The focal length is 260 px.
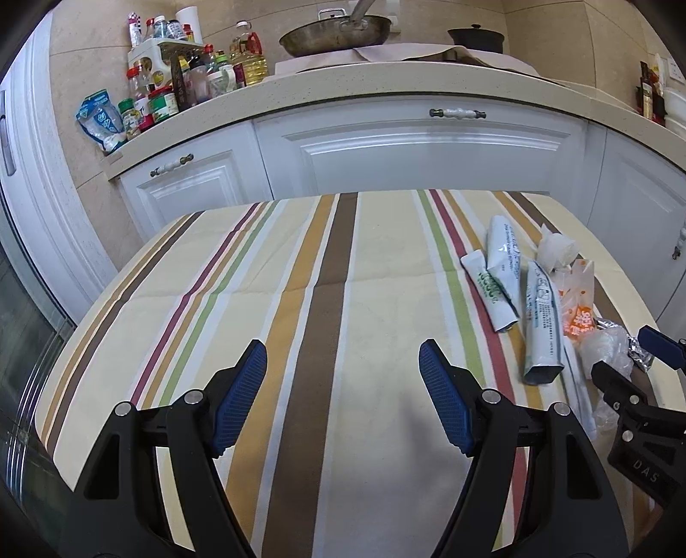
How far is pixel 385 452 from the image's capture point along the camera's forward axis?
133 mm

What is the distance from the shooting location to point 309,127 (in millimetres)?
436

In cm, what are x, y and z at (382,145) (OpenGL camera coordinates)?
(7.3, 25.2, -46.1)

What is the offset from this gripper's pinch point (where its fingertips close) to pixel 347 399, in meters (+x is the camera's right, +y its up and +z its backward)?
(0.002, -0.048, -0.034)

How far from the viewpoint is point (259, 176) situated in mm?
493

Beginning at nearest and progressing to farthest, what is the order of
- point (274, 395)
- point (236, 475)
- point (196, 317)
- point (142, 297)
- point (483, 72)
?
point (236, 475) < point (274, 395) < point (196, 317) < point (142, 297) < point (483, 72)

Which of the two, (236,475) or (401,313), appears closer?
(236,475)

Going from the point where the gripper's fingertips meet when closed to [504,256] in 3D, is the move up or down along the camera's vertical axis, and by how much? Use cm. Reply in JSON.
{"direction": "up", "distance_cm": 5.4}

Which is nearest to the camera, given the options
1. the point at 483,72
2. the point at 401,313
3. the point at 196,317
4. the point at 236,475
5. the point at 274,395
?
the point at 236,475

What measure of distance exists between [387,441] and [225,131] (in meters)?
0.538

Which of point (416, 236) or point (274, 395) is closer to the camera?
point (274, 395)

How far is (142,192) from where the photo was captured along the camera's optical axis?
47.7 centimetres

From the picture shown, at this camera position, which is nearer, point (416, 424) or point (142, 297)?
point (416, 424)

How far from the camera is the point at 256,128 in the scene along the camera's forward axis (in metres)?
0.431

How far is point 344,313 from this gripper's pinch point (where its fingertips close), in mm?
94

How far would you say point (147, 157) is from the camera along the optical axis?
1.375 ft

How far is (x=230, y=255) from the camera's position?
32.8 centimetres

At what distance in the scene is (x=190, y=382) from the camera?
7.28 inches

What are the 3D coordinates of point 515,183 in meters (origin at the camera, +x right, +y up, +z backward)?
(0.401, 0.219, -0.497)

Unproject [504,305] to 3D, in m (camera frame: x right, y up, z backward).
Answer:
(0.129, -0.023, -0.185)

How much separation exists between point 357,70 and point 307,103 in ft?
0.368

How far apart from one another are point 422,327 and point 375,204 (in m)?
0.230

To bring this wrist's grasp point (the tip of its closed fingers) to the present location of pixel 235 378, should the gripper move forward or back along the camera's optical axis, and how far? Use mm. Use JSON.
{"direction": "back", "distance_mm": 46}

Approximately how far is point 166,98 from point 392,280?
2.027 feet

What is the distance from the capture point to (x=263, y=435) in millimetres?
149

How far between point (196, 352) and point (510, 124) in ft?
2.148

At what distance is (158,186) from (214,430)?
0.622 metres
